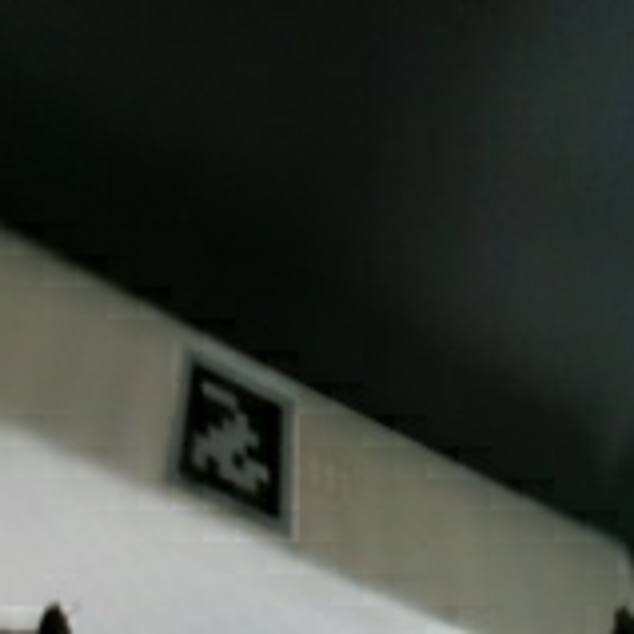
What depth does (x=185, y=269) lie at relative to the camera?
0.439ft

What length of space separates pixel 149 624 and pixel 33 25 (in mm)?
81

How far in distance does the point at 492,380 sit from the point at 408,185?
3.4cm

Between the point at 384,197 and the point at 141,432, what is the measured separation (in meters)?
0.06

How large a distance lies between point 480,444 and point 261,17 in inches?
2.93

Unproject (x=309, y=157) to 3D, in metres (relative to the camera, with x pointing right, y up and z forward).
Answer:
(-0.002, 0.018, 0.126)

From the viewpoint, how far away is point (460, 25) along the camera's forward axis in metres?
0.12

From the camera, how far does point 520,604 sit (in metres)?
0.14

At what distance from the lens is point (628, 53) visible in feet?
0.39

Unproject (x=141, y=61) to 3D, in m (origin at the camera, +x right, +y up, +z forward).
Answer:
(-0.033, 0.027, 0.120)

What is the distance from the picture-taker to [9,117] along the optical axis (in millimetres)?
124

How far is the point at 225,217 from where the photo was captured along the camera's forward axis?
0.13 meters

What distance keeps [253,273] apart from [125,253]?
0.03 meters

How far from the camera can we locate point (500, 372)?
0.14m

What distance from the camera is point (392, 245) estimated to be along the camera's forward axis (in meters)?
0.13

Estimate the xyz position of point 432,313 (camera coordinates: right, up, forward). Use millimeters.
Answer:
(25, 0, 136)

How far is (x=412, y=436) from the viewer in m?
0.15

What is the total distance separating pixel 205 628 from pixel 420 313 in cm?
7.4

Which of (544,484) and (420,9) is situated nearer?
(420,9)

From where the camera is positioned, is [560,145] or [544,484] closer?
[560,145]
